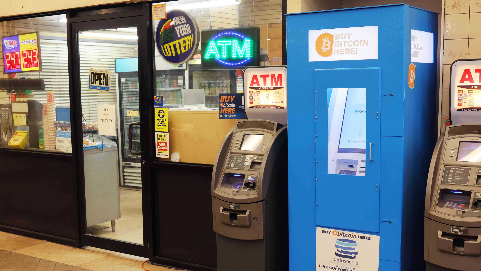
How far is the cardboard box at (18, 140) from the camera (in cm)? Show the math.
Opposite edges: (8, 142), (28, 141)
Real size ≈ 23.9 cm
Size in the image = sqrt((28 - 8)^2 + (142 - 141)^2) = 20 px
Focal length ≈ 520 px
Distance from the camera = focal length * real size / size in the image = 520 * 23.9 / 20 = 621.4 cm
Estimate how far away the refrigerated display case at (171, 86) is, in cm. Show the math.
Opposite edges: (169, 69), (169, 107)
Real size ≈ 35.8 cm
Size in the image = 107 - 69 = 38 px
Distance from the camera = focal length * real size / size in the image = 520 * 35.8 / 38 = 489.9 cm
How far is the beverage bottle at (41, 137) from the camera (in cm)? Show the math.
Opposite edges: (41, 126), (42, 149)
Real size ≈ 26.4 cm
Size in the image = sqrt((42 - 41)^2 + (149 - 126)^2) = 23 px
Distance from the camera = focal length * real size / size in the image = 520 * 26.4 / 23 = 596.9 cm
